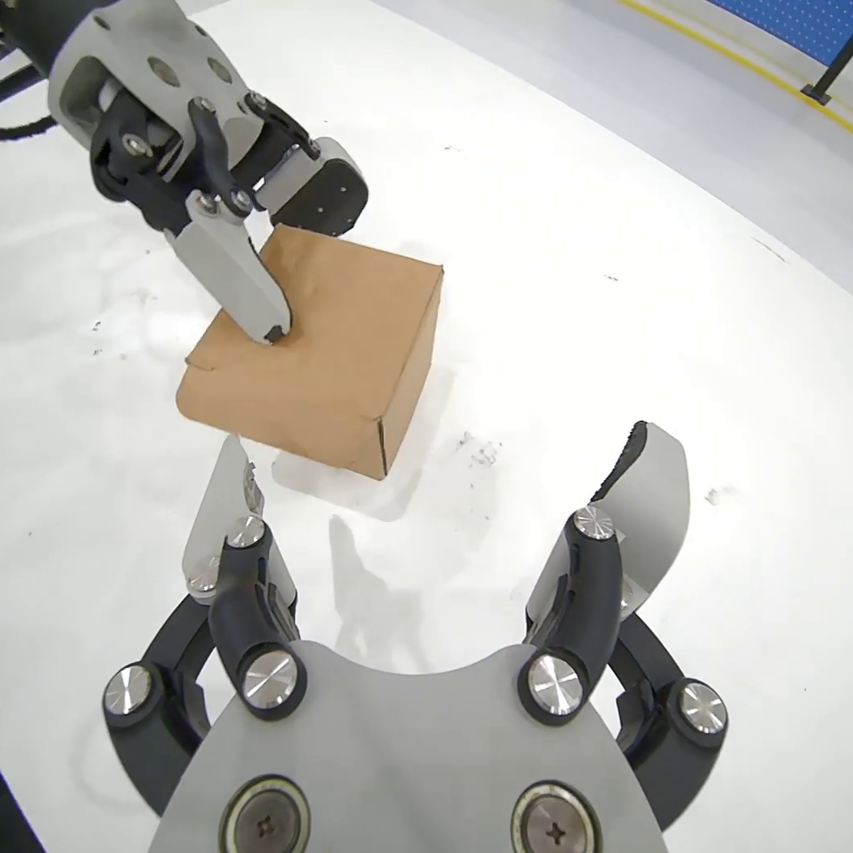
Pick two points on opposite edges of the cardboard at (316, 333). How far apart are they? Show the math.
True size ~ 9.6 cm
Opposite edges: (280, 448), (347, 241)
Apparent size = sqrt((347 - 280)**2 + (448 - 241)**2) = 218 px
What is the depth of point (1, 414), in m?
0.227
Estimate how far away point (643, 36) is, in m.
1.733
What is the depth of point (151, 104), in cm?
12.0
